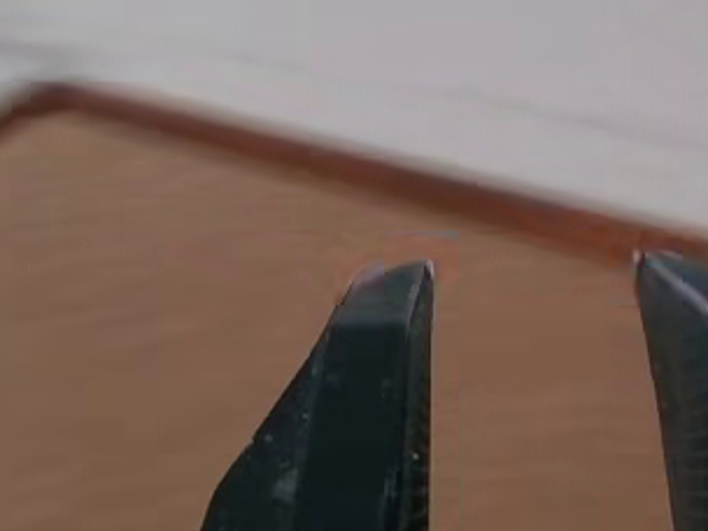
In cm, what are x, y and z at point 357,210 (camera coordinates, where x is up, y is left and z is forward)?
(1.6, -0.1, 26.7)

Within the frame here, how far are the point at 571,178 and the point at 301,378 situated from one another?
20.5 centimetres

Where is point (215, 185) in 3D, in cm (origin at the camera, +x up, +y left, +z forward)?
(2.5, 4.3, 29.3)

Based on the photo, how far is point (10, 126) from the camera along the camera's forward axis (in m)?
0.345

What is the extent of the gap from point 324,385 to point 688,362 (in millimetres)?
32

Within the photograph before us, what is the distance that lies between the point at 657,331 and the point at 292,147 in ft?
0.707

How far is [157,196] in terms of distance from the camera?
0.292 m

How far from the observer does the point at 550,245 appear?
0.239 metres

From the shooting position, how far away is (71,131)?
0.337 metres

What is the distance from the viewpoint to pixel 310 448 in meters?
0.068

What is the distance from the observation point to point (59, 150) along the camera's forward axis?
0.329m

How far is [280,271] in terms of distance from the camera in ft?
0.826

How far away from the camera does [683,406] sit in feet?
0.266

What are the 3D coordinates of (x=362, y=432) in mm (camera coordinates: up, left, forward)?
(-12, -1, 68)

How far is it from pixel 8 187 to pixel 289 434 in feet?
0.889

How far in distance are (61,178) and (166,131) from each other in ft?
0.124

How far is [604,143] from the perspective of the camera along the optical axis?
0.277 metres
